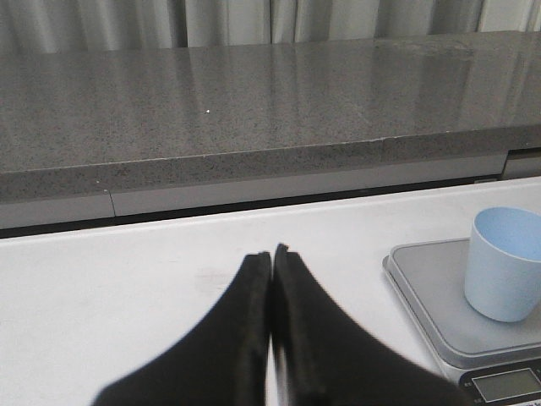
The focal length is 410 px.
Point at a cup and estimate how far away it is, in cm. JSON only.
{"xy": [502, 283], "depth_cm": 34.8}
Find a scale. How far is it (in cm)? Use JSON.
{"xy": [491, 357], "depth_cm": 34.9}
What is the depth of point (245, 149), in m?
0.549
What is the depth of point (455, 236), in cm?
54.0
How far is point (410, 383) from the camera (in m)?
0.061
